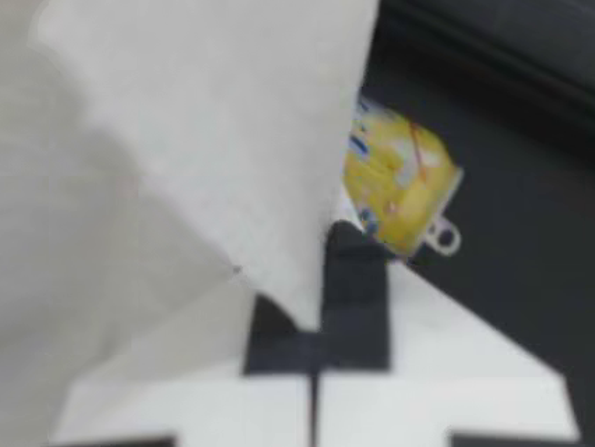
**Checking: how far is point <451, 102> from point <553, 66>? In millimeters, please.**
Best guess: 71 millimeters.

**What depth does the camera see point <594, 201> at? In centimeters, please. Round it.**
Close to 47 centimeters.

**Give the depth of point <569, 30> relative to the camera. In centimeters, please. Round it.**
Approximately 50 centimeters.

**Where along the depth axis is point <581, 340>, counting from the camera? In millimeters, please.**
399 millimeters.

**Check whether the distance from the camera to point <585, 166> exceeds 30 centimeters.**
Yes.

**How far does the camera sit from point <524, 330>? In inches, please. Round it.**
That's 16 inches.

